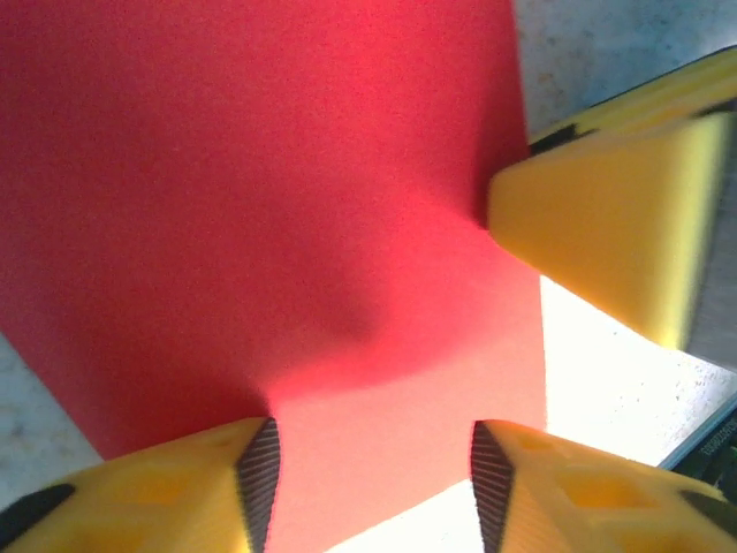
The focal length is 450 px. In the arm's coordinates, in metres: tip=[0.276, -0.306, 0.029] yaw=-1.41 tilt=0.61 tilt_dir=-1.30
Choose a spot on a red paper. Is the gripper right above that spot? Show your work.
Red paper: pixel (244, 184)
Spot straight below the gripper: (332, 395)
Offset right in the picture: about -0.016 m
Offset up in the picture: about 0.052 m
Picture right, in the arm's axes = (cos(yaw), sin(yaw)) = (cos(-1.41), sin(-1.41)) = (0.160, -0.987)
Picture up, in the arm's axes = (-sin(yaw), cos(yaw)) = (0.987, 0.160)
Move = offset right * picture right + offset up * picture up = -0.016 * (0.160, -0.987) + 0.052 * (0.987, 0.160) = (0.049, 0.024) m
Goal = tip + move = (0.276, -0.306) + (0.049, 0.024) = (0.325, -0.282) m
Length of the move = sqrt(0.049^2 + 0.024^2) = 0.055 m
Lined up (within 0.02 m)? 0.055 >= 0.02, so no
